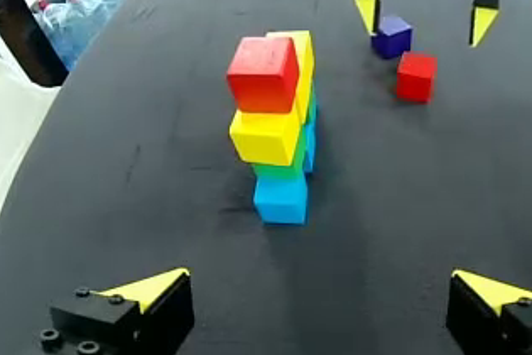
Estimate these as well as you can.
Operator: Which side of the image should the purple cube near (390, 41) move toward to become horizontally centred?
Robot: left
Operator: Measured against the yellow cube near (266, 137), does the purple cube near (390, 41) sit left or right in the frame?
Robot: right
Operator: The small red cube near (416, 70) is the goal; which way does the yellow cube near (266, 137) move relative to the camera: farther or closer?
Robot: farther
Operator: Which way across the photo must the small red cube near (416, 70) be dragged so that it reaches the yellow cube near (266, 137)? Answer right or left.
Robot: left
